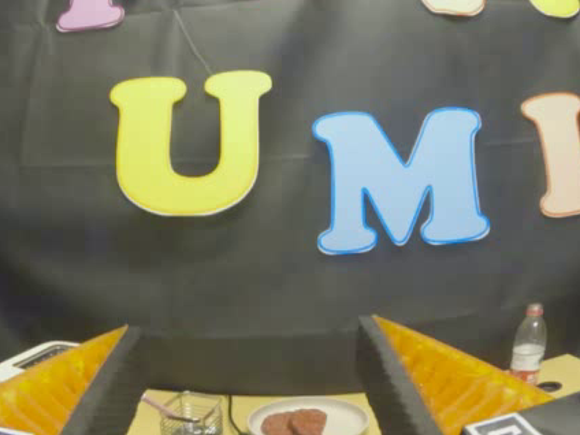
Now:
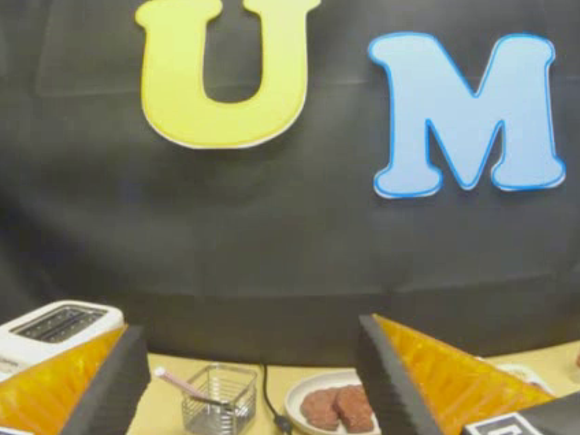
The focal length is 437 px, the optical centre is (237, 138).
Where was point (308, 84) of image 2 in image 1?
[260, 160]
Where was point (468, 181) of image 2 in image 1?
[400, 238]
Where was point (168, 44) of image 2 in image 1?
[139, 123]
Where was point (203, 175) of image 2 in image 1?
[171, 236]
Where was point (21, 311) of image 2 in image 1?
[12, 352]
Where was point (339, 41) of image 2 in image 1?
[289, 119]
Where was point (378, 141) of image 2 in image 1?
[321, 207]
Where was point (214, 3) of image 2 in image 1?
[179, 86]
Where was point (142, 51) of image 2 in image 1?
[116, 128]
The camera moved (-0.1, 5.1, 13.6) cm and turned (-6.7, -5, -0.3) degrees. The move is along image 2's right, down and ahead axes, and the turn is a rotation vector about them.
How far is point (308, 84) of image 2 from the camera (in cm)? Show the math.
Match in image 1: (260, 160)
Lens distortion: too large to triangulate
Depth by eye ≈ 75.7 cm
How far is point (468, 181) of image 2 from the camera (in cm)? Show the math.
Match in image 1: (400, 238)
Lens distortion: too large to triangulate
Depth by eye ≈ 69.0 cm
